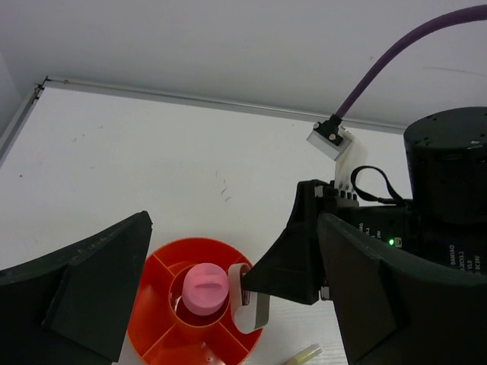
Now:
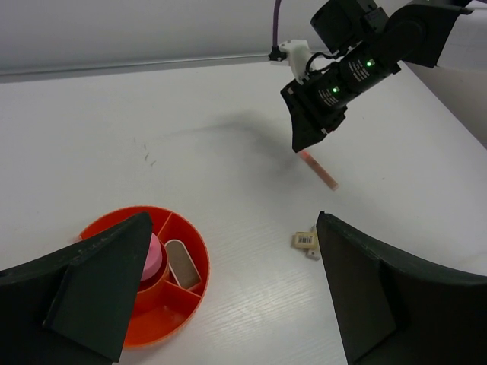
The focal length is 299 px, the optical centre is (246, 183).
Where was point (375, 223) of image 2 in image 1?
hidden
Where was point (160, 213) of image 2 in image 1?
[229, 252]
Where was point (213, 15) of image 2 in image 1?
[315, 77]
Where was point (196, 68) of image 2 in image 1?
[287, 121]
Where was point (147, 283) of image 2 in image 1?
[201, 319]
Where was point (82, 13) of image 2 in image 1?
[203, 55]
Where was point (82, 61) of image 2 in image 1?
[189, 93]
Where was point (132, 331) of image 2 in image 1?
[171, 363]
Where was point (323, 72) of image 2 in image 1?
moved
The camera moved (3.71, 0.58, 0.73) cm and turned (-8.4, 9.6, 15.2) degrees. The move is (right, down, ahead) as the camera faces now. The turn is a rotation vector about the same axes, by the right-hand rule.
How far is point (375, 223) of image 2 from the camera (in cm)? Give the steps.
Match in image 1: hidden, so can't triangulate
Depth ≈ 50.9 cm
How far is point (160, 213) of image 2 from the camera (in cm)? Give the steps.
Match in image 1: (229, 252)
Lens distortion: small
With the camera's turn undone = (229, 252) rotated by (8.4, -9.6, -15.2) degrees = (192, 217)
Disparity in x = 192 - 160 = 32 px
Pixels from centre = 192 - 246 = -54 px
Depth = (focal length · move right - pixels from centre · move ahead) / disparity = (299 · 3.71 - (-54) · 0.73) / 32 = (1109.29 - (-39.42)) / 32 = 1148.71 / 32 = 35.9 cm
